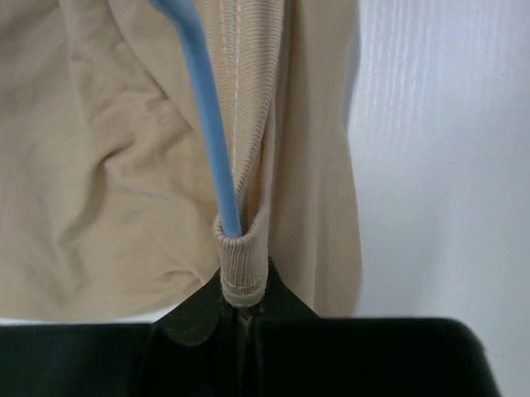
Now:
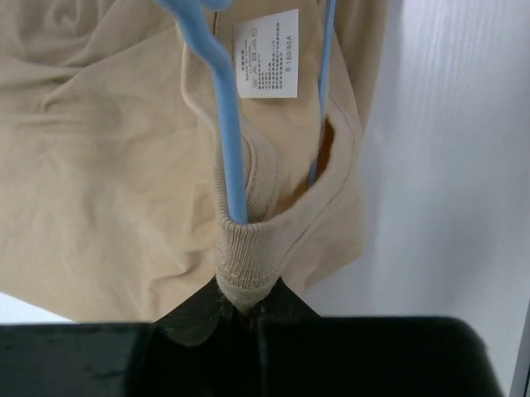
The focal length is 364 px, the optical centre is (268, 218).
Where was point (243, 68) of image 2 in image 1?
out of view
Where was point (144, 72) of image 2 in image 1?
out of view
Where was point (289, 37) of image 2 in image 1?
out of view
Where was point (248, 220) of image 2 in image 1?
moved
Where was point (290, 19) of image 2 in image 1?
out of view
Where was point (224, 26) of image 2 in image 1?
out of view
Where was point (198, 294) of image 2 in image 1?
on the gripper
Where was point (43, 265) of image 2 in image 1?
out of view
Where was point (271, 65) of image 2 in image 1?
out of view
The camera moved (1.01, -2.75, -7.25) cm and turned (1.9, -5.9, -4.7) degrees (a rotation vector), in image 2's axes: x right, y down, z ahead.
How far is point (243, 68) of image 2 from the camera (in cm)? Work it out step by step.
Same point in image 1: out of view, so can't triangulate
Depth ≈ 15.6 cm
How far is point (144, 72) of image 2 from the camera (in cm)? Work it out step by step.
Same point in image 1: out of view, so can't triangulate
Depth ≈ 32.1 cm
